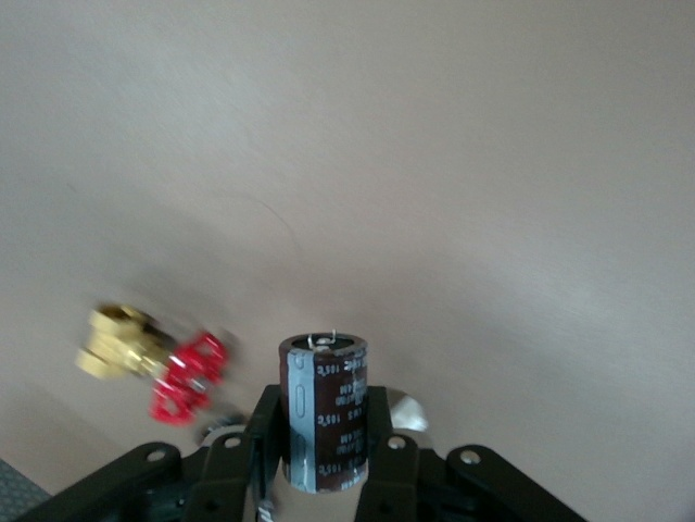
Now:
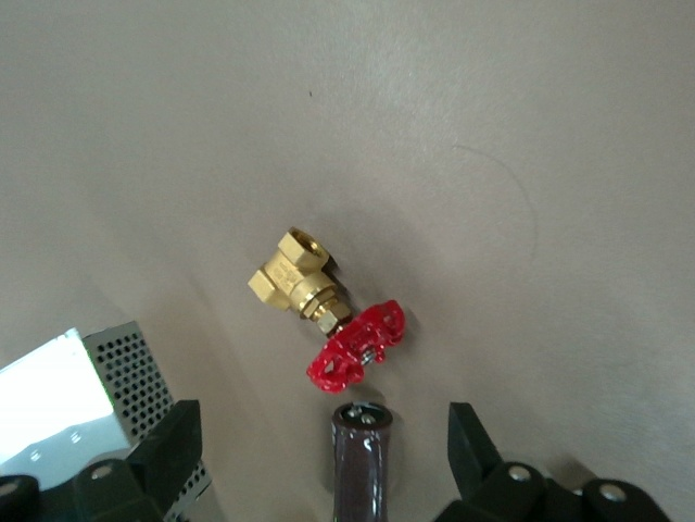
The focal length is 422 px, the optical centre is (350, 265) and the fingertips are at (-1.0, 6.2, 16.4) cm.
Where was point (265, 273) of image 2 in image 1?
[90, 352]
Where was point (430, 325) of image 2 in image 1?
[247, 336]
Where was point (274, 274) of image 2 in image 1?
[98, 350]
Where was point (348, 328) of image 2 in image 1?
[172, 372]
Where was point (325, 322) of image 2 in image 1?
[157, 372]
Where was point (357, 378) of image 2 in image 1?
[204, 403]
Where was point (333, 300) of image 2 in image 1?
[160, 351]
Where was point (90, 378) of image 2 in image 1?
out of view
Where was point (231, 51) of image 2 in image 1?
out of view
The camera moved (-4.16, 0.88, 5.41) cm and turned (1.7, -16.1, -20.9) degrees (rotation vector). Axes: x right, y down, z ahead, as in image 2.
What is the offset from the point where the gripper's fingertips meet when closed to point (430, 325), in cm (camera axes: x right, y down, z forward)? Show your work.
In image 1: (247, 336)
Lens distortion: small
With the camera's turn undone = (247, 336) rotated by (-1.7, 16.1, 20.9) degrees = (345, 327)
Shift in x = 345 - 430 = -85 px
Pixels from centre = 345 - 350 = -5 px
Depth = (focal length * move right - pixels from centre * move ahead) / shift = (422 * (-4.16) - (-5) * 5.41) / (-85) = (-1755.52 - (-27.05)) / (-85) = -1728.47 / (-85) = 20.3 cm
Right of the camera = (x - centre x) * depth / focal length = (430 - 350) * 20.3 / 422 = 3.8 cm
Down from the camera = (y - centre y) * depth / focal length = (325 - 265) * 20.3 / 422 = 2.9 cm
From the fingertips = (right, down, depth) - fingertips = (3.8, 2.9, 20.3) - (-1.0, 6.2, 16.4) = (4.8, -3.3, 3.9) cm
If I closed now, would that point be between the fingertips? no
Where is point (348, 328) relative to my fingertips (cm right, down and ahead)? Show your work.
In image 1: (172, 372)
Lens distortion: small
With the camera's turn undone = (172, 372) rotated by (-1.7, 16.1, 20.9) degrees = (271, 331)
Shift in x = 271 - 348 = -77 px
Pixels from centre = 271 - 350 = -79 px
Depth = (focal length * move right - pixels from centre * move ahead) / shift = (422 * (-4.16) - (-79) * 5.41) / (-77) = (-1755.52 - (-427.39)) / (-77) = -1328.13 / (-77) = 17.2 cm
Right of the camera = (x - centre x) * depth / focal length = (348 - 350) * 17.2 / 422 = -0.1 cm
Down from the camera = (y - centre y) * depth / focal length = (328 - 265) * 17.2 / 422 = 2.6 cm
From the fingertips = (right, down, depth) - fingertips = (-0.1, 2.6, 17.2) - (-1.0, 6.2, 16.4) = (0.9, -3.6, 0.8) cm
If I closed now, would that point be between the fingertips? no
